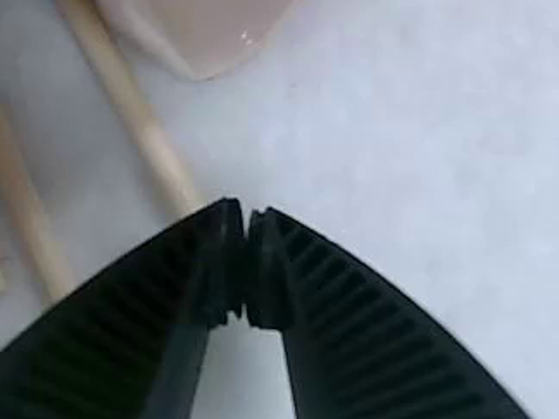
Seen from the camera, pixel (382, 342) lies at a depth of 10.0 cm.
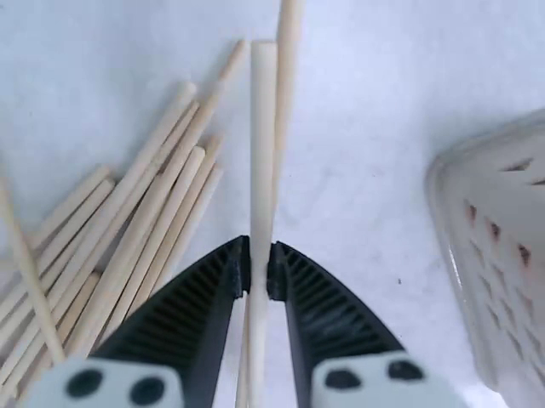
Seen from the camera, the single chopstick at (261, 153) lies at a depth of 11.9 cm.
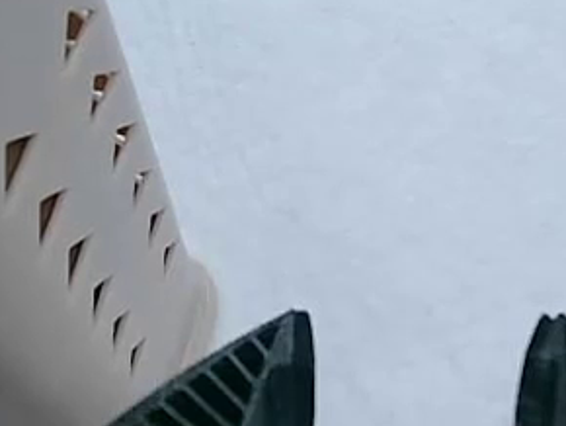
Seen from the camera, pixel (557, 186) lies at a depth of 26.7 cm.
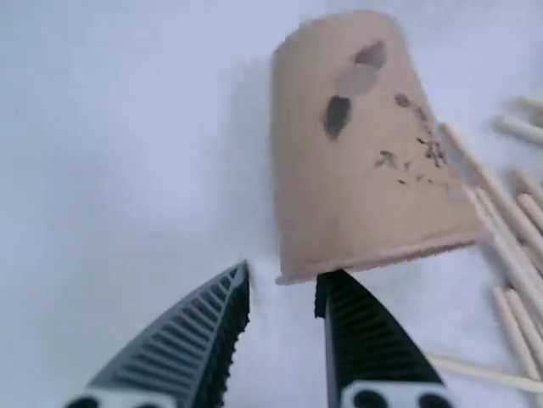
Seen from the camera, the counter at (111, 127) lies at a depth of 18.5 cm.
